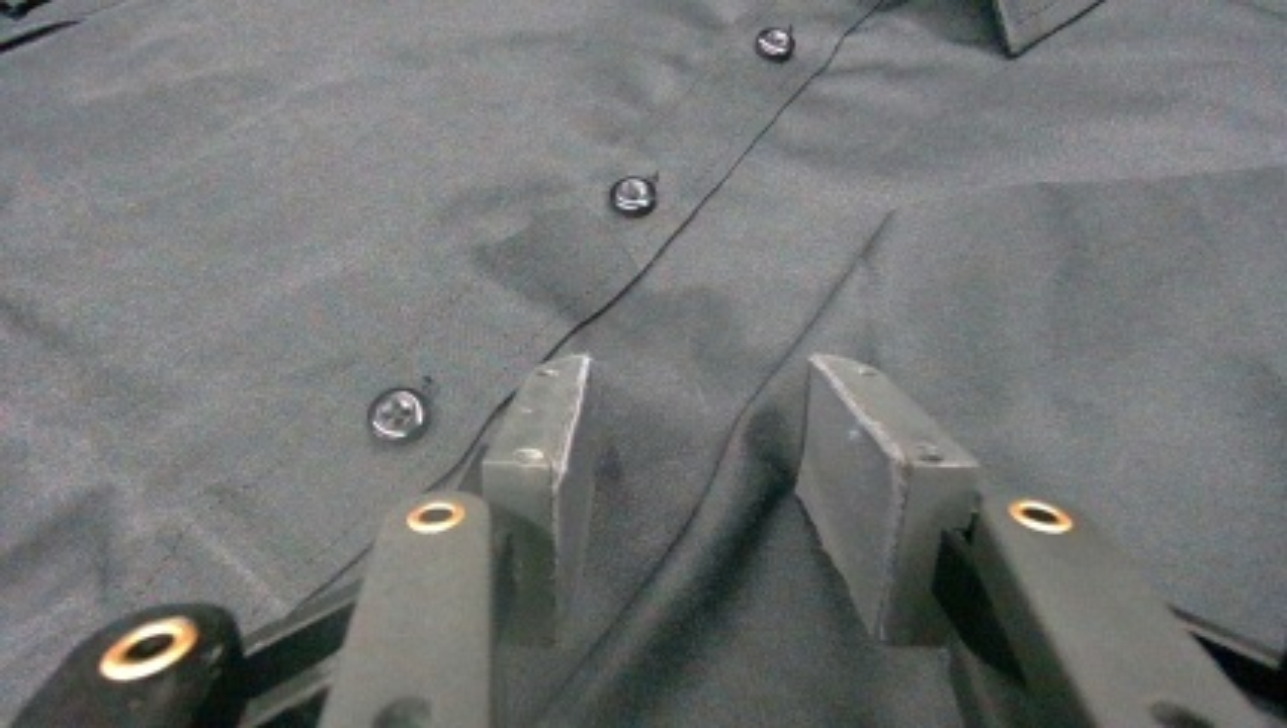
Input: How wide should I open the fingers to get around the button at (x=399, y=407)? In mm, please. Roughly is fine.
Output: 10
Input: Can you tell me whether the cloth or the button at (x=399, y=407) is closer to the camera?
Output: button
